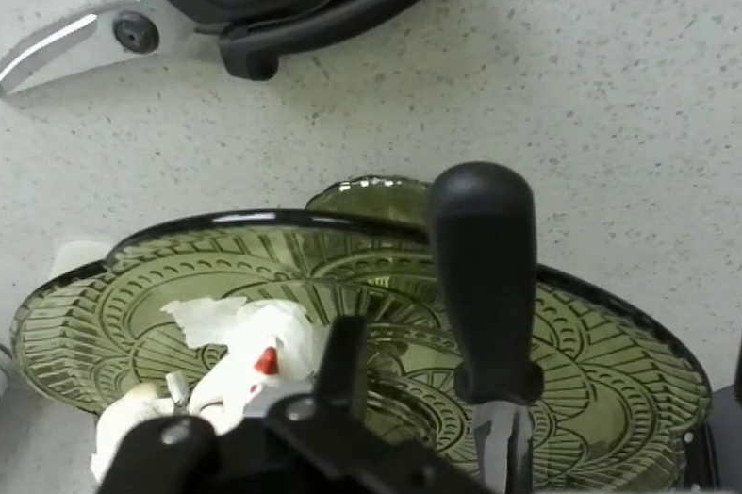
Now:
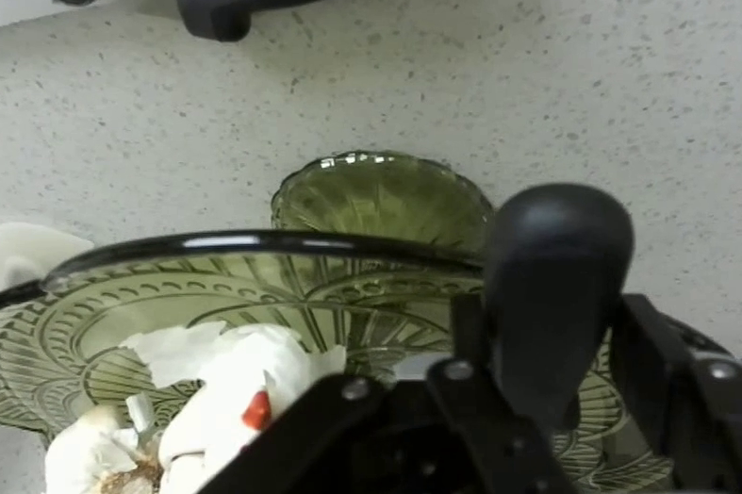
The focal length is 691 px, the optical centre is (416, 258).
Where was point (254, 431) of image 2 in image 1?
[263, 376]
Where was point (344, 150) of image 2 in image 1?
[359, 175]
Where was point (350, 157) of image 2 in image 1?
[364, 181]
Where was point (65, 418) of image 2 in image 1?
[115, 397]
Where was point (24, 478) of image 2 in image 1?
[74, 485]
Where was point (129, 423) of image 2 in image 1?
[167, 395]
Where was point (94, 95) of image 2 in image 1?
[152, 128]
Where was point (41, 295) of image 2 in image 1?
[102, 272]
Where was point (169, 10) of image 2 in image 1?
[213, 57]
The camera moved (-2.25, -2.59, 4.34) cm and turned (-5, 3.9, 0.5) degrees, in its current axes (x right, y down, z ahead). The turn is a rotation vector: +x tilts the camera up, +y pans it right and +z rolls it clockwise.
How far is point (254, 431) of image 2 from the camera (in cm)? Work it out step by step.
In image 1: (263, 376)
Lens distortion: small
Corrected for the turn = (263, 376) rotated by (5, -3.9, -0.5) degrees = (216, 318)
Parallax in y = 318 - 431 = -113 px
Pixels from centre = 318 - 258 = 60 px
Depth = (focal length * move down - pixels from centre * move ahead) / parallax = (691 * (-2.59) - 60 * 4.34) / (-113) = (-1789.69 - 260.4) / (-113) = -2050.09 / (-113) = 18.1 cm
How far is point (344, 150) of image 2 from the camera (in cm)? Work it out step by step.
In image 1: (359, 175)
Lens distortion: small
Corrected for the turn = (359, 175) rotated by (5, -3.9, -0.5) degrees = (309, 113)
Parallax in y = 113 - 150 = -37 px
Pixels from centre = 113 - 258 = -145 px
Depth = (focal length * move down - pixels from centre * move ahead) / parallax = (691 * (-2.59) - (-145) * 4.34) / (-37) = (-1789.69 - (-629.3)) / (-37) = -1160.39 / (-37) = 31.4 cm
